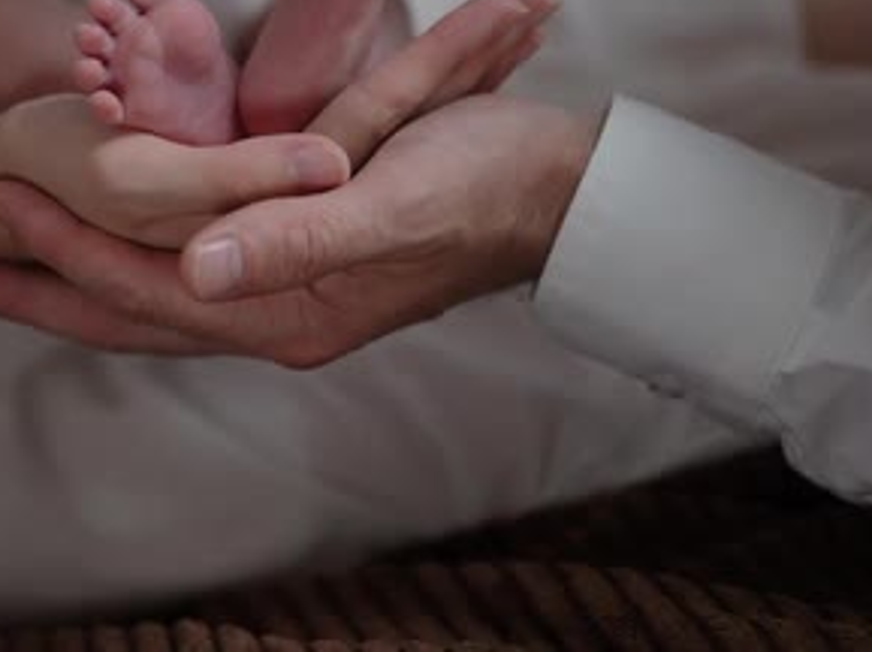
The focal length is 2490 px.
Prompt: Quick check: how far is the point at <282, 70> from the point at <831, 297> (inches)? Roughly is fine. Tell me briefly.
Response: Around 6 in.

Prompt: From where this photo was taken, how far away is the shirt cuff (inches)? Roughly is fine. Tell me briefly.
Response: Estimated at 27 in.

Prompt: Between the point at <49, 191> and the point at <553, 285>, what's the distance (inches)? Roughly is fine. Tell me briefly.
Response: Around 6 in.

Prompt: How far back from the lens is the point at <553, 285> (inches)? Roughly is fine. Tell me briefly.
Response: Roughly 27 in from the viewpoint.

